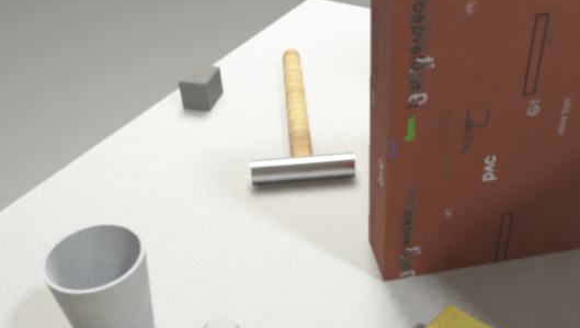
the box at <502, 82> observed depth = 49.0 cm
the block at <201, 88> observed depth = 83.2 cm
the hammer at <299, 139> observed depth = 74.1 cm
the spot at <147, 170> observed depth = 75.7 cm
the spot at <555, 269> observed depth = 59.2 cm
the cup at <111, 307> observed depth = 48.0 cm
distance from the hammer at <299, 139> to the cup at <111, 307> = 32.2 cm
the spot at <548, 106> depth from viewpoint = 50.9 cm
